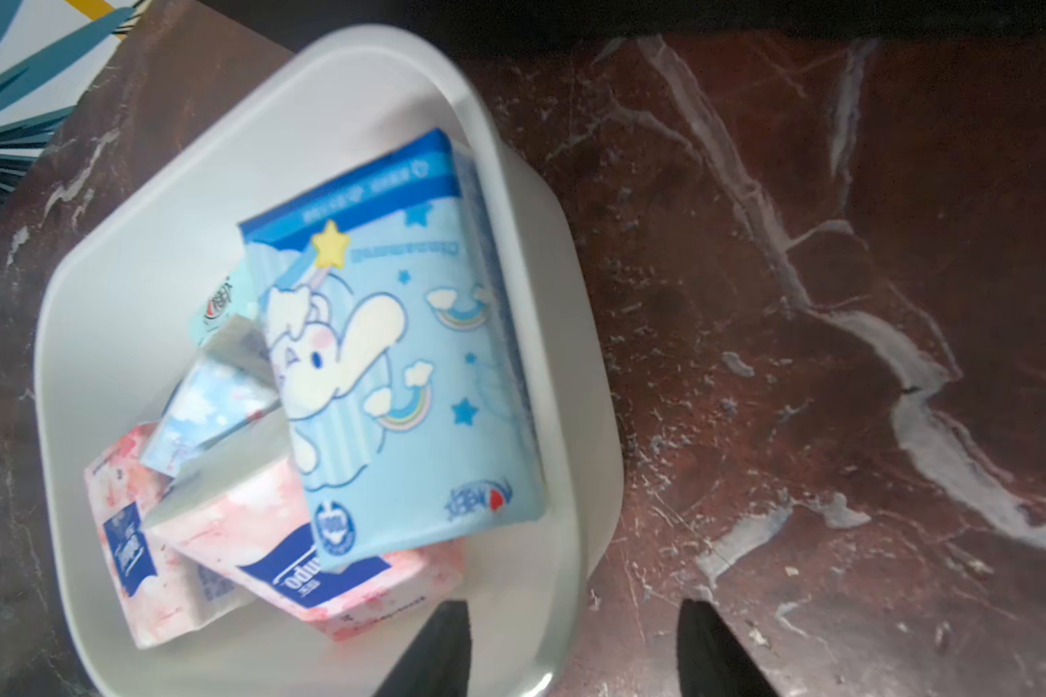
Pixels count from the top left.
Operator: Hey, how wide's the light blue cartoon packet @ (372, 263)? Tell me briefly.
Robot: Looks like 2.0 inches.
